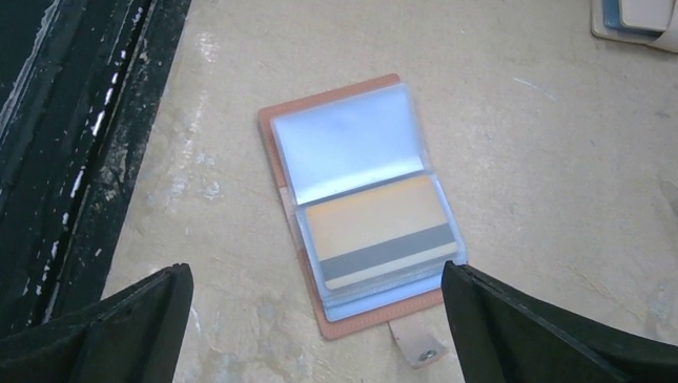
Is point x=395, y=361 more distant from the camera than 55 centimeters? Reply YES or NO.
NO.
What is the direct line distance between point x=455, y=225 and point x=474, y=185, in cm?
4.2 centimeters.
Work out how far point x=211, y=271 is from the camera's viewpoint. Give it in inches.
11.5 inches.
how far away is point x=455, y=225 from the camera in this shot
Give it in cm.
29.3 centimeters.
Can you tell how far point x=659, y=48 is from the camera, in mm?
363 millimeters.
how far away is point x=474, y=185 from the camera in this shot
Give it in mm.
320 millimeters.
